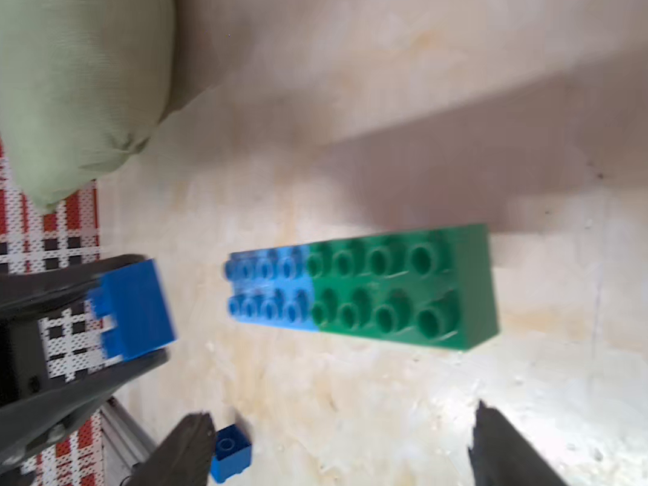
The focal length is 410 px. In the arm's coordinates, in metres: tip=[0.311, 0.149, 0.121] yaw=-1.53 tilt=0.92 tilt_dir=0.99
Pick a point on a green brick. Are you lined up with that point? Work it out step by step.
Green brick: at (406, 288)
Going straight down, the gripper lands at: (535, 347)
Error right in the image ≈ -0.006 m
Error up in the image ≈ 0.030 m
Image right, in the arm's axes = (cos(yaw), sin(yaw)) = (cos(-1.53), sin(-1.53)) = (0.041, -0.999)
Image up, in the arm's axes = (-sin(yaw), cos(yaw)) = (0.999, 0.041)
Move = error right × image right + error up × image up = -0.006 × (0.041, -0.999) + 0.030 × (0.999, 0.041) = (0.030, 0.007) m
Target = tip + move = (0.311, 0.149) + (0.030, 0.007) = (0.341, 0.156) m
Distance to move = √(0.030² + 0.007²) = 0.031 m
Lined up (within 0.02 m)? 0.031 ≥ 0.02, so no
